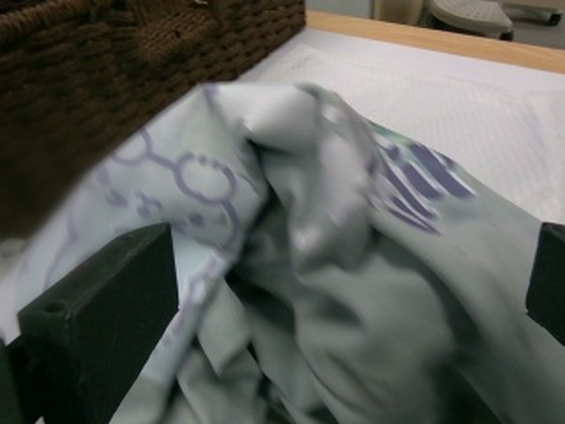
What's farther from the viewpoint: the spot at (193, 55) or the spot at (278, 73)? the spot at (278, 73)
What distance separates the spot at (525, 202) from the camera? ~227 millimeters
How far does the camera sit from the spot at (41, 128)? ~251 millimeters
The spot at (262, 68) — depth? ~388 millimeters
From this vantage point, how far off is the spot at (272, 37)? ~399 millimeters
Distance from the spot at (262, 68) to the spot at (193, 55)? ~84 millimeters
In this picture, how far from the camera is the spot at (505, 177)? ~244 millimeters
